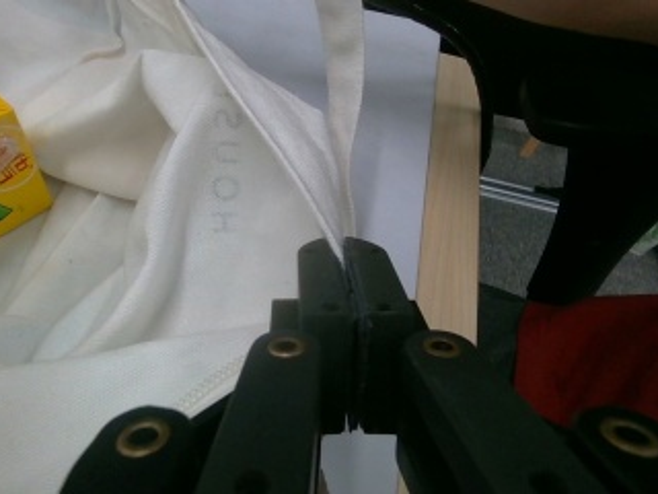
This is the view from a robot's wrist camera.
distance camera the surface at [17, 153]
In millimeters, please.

202 mm

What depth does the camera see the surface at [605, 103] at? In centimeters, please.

32.0 cm

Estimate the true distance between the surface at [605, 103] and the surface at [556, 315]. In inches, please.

5.9 in

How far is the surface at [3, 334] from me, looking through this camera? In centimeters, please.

18.5 cm

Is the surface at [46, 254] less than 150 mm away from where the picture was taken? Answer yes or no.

no

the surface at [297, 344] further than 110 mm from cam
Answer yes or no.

no

